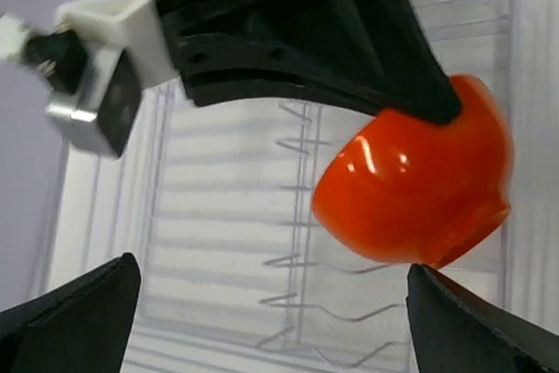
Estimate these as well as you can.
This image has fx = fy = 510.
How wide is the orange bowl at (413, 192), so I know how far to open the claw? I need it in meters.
0.096

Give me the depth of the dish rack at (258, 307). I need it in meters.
0.476

